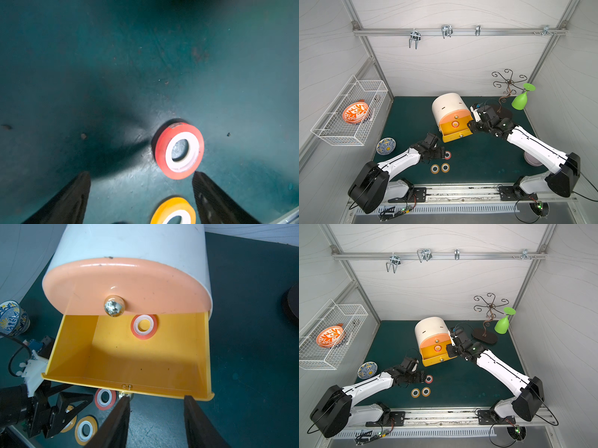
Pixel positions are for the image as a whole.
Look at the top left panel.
Question: camera to pixel <105, 125> longer than camera to pixel <229, 30>? Return a boolean.
Answer: False

Question: Depth check: which is nearer the camera, pixel <17, 80> or pixel <224, 42>?
Answer: That would be pixel <17, 80>.

Question: How far back from the lens is the red tape roll at <161, 147>? Use cm.
Answer: Maybe 11.8 centimeters.

Question: Depth to pixel <163, 20>, please. Use cm.
Answer: Around 10.6 centimeters.

Question: How far does pixel <185, 46> lie from the point of view of this shot? Use cm.
Answer: Estimated at 11.7 centimeters.

Question: Distance of pixel <180, 116> from the lens? Use cm.
Answer: Maybe 12.7 centimeters.

Question: How far do you reckon the red tape roll at <161, 147> is from pixel <185, 46>? Use cm.
Answer: Best guess: 9.1 centimeters.

Question: How far would I have to move to get from pixel <229, 30> to pixel <224, 42> in a straight line? Use cm.
Answer: About 1.3 centimeters apart.

